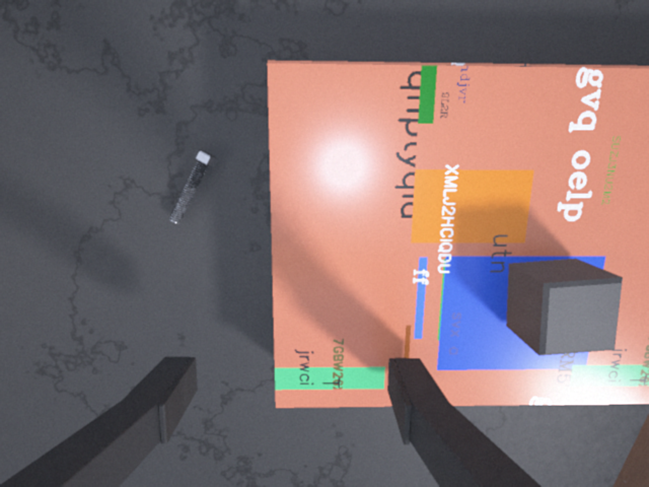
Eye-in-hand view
<question>How far does the bolt at pixel (192,184) lie from the point of view of this shot?
(A) 0.15 meters
(B) 0.33 meters</question>
<answer>A</answer>
<question>Is the block at pixel (563,305) in excess of 0.2 meters from the lens?
(A) No
(B) Yes</question>
<answer>A</answer>
<question>Tell me the distance from the viewpoint to the book at pixel (446,223).
(A) 0.09 meters
(B) 0.14 meters</question>
<answer>B</answer>
<question>What depth does the camera see the point at (192,319) at?
(A) 0.17 meters
(B) 0.11 meters</question>
<answer>A</answer>
<question>From this vantage point, how far off is the point at (112,209)?
(A) 0.16 meters
(B) 0.27 meters</question>
<answer>A</answer>
<question>Can you tell how far the point at (129,88) is from the camera?
(A) 0.09 meters
(B) 0.44 meters
(C) 0.15 meters
(D) 0.26 meters</question>
<answer>C</answer>
<question>What is the Euclidean distance between the point at (129,88) and the book at pixel (446,223)?
(A) 0.13 meters
(B) 0.09 meters</question>
<answer>A</answer>
